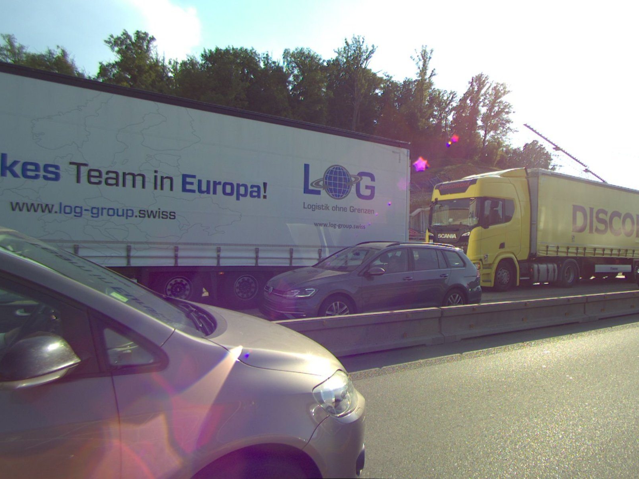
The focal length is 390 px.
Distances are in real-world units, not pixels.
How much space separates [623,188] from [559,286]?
262 inches

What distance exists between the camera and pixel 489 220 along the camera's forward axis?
39.2 ft

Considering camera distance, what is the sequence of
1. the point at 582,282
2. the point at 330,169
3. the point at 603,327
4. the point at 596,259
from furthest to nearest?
the point at 596,259
the point at 582,282
the point at 330,169
the point at 603,327

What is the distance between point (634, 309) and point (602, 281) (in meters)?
8.25

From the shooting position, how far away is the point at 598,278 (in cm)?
1690

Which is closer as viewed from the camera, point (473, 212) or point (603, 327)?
point (603, 327)

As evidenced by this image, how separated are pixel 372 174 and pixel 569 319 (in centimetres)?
526

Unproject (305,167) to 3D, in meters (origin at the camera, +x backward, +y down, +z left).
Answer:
(-8.86, -1.54, 0.29)

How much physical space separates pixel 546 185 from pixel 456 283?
8474 millimetres

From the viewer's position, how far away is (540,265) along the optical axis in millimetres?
13366

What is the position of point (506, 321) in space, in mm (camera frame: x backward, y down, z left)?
(-6517, 1360, -3222)

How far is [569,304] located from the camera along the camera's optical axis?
7509 millimetres

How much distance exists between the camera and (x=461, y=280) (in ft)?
24.6

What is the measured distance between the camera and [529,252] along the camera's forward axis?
14103 mm

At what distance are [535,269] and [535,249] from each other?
0.69 meters

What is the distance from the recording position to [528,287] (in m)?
12.6

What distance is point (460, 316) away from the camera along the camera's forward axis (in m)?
6.08

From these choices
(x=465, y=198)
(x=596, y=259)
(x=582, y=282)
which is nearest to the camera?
(x=465, y=198)

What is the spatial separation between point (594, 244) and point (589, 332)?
10784 mm

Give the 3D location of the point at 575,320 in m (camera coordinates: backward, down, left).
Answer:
(-7.35, 1.52, -5.04)

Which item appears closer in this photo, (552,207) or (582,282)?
(552,207)

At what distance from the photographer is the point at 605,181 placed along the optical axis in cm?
1536

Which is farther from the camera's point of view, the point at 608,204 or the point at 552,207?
the point at 608,204
